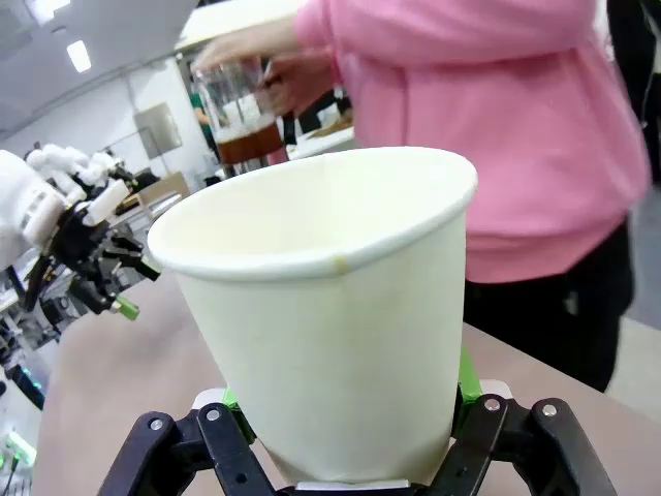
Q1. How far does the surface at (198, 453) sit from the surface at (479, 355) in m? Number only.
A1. 0.32

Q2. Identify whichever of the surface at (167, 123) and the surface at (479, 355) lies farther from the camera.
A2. surface at (167, 123)

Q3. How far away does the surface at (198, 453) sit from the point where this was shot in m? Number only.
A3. 0.09

